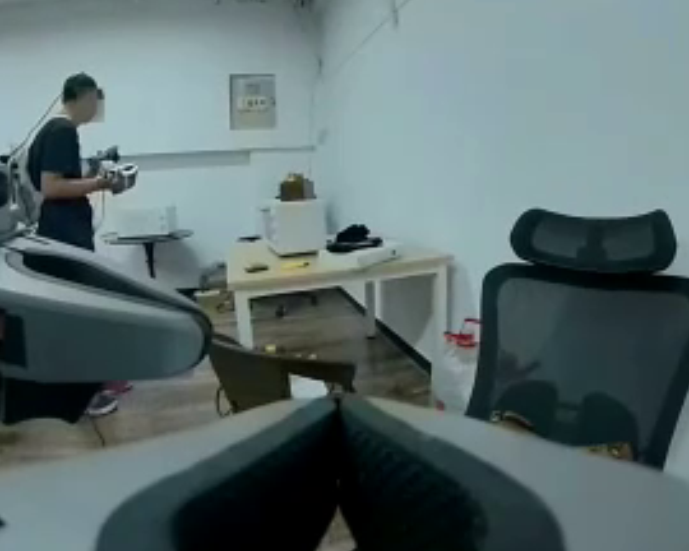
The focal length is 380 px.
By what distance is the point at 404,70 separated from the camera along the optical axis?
1.906 m

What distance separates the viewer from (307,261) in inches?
66.32

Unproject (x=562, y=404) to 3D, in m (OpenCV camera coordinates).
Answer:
(0.451, 0.280, 0.740)

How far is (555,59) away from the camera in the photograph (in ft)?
3.262

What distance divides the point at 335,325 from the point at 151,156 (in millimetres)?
2285

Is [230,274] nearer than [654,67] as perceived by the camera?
No

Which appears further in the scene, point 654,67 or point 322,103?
point 322,103

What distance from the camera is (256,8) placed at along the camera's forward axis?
317.1 cm

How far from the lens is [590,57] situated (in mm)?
874

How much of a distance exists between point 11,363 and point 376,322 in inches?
104.26

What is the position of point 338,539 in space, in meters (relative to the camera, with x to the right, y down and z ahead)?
(-0.019, 0.847, 1.138)

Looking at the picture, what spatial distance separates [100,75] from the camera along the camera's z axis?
288.3cm

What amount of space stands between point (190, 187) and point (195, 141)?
1.444 ft

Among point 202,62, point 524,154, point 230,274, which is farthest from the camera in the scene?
point 202,62

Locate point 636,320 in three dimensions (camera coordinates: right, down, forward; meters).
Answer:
(0.615, 0.113, 0.709)

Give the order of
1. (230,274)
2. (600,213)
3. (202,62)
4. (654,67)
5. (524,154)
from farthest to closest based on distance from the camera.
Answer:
(202,62)
(230,274)
(524,154)
(600,213)
(654,67)

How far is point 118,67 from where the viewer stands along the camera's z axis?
291.8 cm

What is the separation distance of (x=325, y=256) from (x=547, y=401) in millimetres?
1139

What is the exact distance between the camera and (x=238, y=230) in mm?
3641

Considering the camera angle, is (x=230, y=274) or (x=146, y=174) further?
(x=146, y=174)

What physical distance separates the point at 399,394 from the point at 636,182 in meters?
1.484

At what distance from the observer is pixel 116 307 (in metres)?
0.133

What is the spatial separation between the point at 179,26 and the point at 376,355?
11.133 ft
